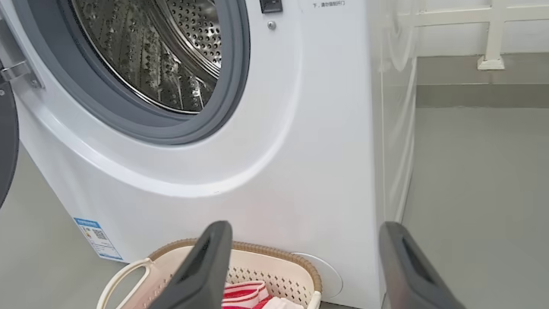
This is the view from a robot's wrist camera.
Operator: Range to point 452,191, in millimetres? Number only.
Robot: 816
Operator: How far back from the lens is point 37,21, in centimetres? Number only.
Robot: 53.8
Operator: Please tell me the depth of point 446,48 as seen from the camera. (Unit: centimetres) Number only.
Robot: 128.4
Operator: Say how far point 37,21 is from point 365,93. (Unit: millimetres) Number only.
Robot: 454
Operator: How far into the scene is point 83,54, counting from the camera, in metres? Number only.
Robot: 0.606
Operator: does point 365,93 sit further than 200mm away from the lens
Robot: Yes
